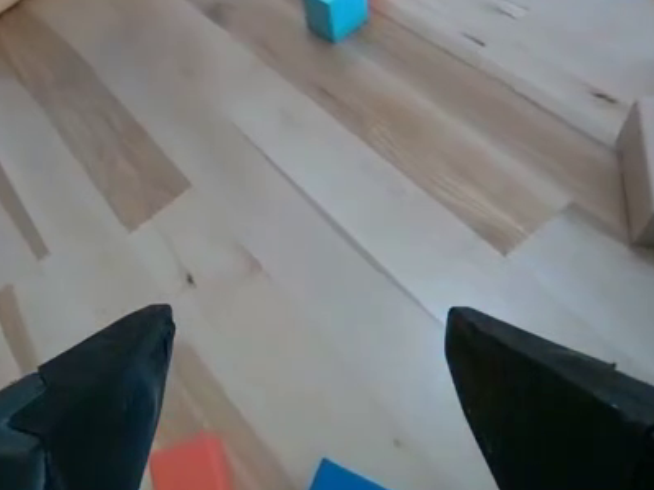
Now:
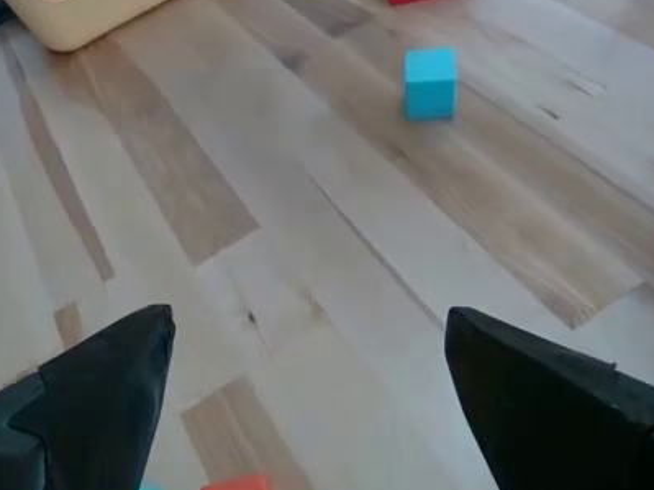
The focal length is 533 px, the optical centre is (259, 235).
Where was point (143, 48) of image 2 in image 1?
[60, 13]
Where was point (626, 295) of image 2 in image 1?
[556, 217]
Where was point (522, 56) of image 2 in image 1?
out of view
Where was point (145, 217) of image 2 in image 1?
[75, 189]
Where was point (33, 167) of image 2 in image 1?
out of view
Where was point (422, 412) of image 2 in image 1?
[363, 353]
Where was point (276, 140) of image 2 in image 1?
[203, 95]
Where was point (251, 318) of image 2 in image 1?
[190, 280]
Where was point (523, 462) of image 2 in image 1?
on the gripper
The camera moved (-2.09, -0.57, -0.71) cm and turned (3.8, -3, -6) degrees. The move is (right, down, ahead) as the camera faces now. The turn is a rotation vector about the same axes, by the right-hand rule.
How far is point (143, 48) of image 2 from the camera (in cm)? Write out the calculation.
In image 1: (60, 13)
Lens distortion: small
Corrected for the turn = (60, 13) rotated by (-3.8, 3, 6) degrees = (117, 40)
Parallax in x = 117 - 143 = -26 px
Pixels from centre = 117 - 259 = -142 px
Depth = (focal length * move right - pixels from centre * move ahead) / parallax = (533 * (-2.09) - (-142) * (-0.71)) / (-26) = (-1113.97 - 100.82) / (-26) = -1214.79 / (-26) = 46.7 cm
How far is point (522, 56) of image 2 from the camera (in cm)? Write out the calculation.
In image 1: out of view, so can't triangulate
Estimated depth ≈ 35.0 cm
